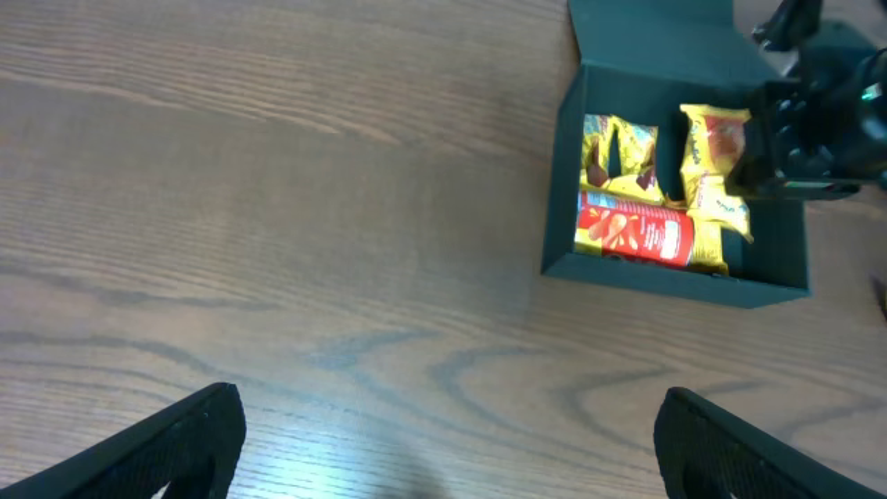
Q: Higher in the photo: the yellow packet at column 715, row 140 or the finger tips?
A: the yellow packet at column 715, row 140
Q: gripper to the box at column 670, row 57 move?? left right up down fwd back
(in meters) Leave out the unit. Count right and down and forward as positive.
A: (0.212, -0.050, 0.392)
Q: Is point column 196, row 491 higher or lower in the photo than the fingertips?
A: lower
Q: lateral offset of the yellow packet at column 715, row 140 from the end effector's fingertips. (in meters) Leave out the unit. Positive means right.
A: 0.234
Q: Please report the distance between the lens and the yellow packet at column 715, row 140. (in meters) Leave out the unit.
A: 0.389
